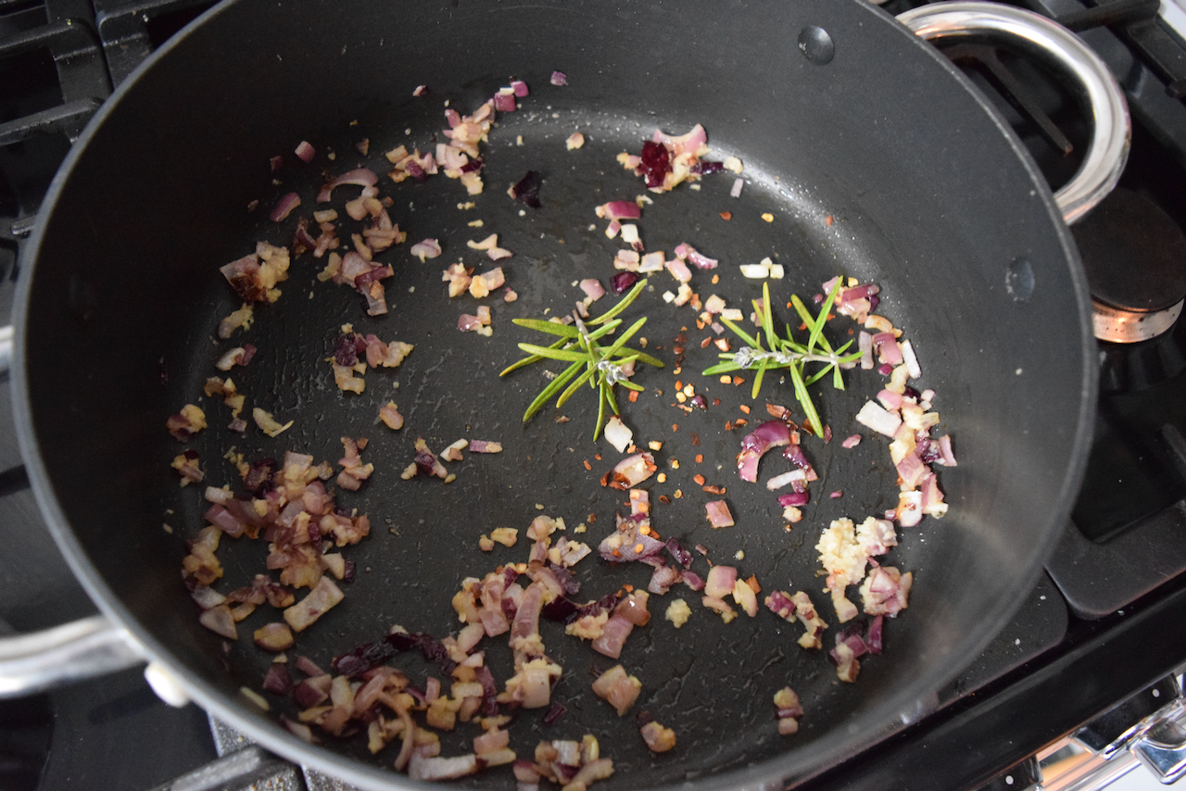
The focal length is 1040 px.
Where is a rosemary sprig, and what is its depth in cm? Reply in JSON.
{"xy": [586, 358], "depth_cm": 30.7}
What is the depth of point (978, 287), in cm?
30.3
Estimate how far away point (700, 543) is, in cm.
29.6
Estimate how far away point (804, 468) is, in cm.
30.5
